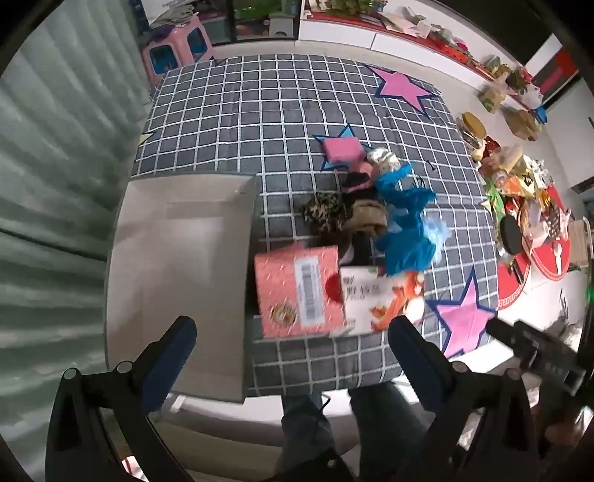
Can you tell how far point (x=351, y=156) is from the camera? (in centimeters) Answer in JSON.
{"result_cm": 38.7}
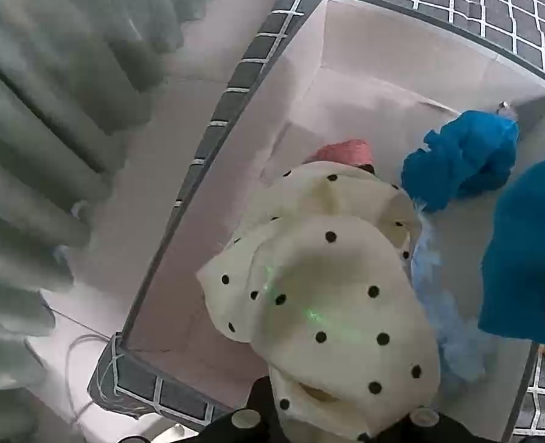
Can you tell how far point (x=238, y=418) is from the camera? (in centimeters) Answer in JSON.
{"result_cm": 7.5}
